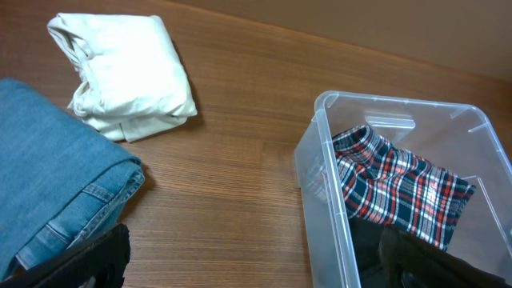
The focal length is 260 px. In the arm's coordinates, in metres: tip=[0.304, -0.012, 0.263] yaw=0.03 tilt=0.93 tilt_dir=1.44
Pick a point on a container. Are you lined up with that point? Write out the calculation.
Container: at (443, 130)
Spot straight below the gripper: (210, 260)
Offset right in the image: about 0.355 m
Offset up in the image: about 0.195 m
Image right, in the arm's axes = (cos(yaw), sin(yaw)) = (cos(0.03), sin(0.03)) = (1.000, 0.030)
Image up, in the arm's axes = (-sin(yaw), cos(yaw)) = (-0.030, 1.000)
Move = offset right * image right + offset up * image up = 0.355 * (1.000, 0.030) + 0.195 * (-0.030, 1.000) = (0.349, 0.206) m
New position = tip + move = (0.304, -0.012) + (0.349, 0.206) = (0.653, 0.194) m
Distance to move = sqrt(0.349^2 + 0.206^2) = 0.405 m
Lined up (within 0.02 m)? 0.405 >= 0.02, so no
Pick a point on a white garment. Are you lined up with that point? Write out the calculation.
White garment: at (132, 100)
Spot straight below the gripper: (210, 260)
Offset right in the image: about -0.120 m
Offset up in the image: about 0.185 m
Image right, in the arm's axes = (cos(yaw), sin(yaw)) = (cos(0.03), sin(0.03)) = (1.000, 0.030)
Image up, in the arm's axes = (-sin(yaw), cos(yaw)) = (-0.030, 1.000)
Move = offset right * image right + offset up * image up = -0.120 * (1.000, 0.030) + 0.185 * (-0.030, 1.000) = (-0.126, 0.181) m
New position = tip + move = (0.304, -0.012) + (-0.126, 0.181) = (0.178, 0.169) m
Distance to move = sqrt((-0.126)^2 + 0.181^2) = 0.221 m
Lined up (within 0.02 m)? 0.221 >= 0.02, so no
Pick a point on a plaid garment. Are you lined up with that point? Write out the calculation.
Plaid garment: at (402, 192)
Spot straight below the gripper: (210, 260)
Offset right in the image: about 0.267 m
Offset up in the image: about 0.092 m
Image right, in the arm's axes = (cos(yaw), sin(yaw)) = (cos(0.03), sin(0.03)) = (1.000, 0.030)
Image up, in the arm's axes = (-sin(yaw), cos(yaw)) = (-0.030, 1.000)
Move = offset right * image right + offset up * image up = 0.267 * (1.000, 0.030) + 0.092 * (-0.030, 1.000) = (0.264, 0.100) m
New position = tip + move = (0.304, -0.012) + (0.264, 0.100) = (0.568, 0.088) m
Distance to move = sqrt(0.264^2 + 0.100^2) = 0.282 m
Lined up (within 0.02 m)? 0.282 >= 0.02, so no
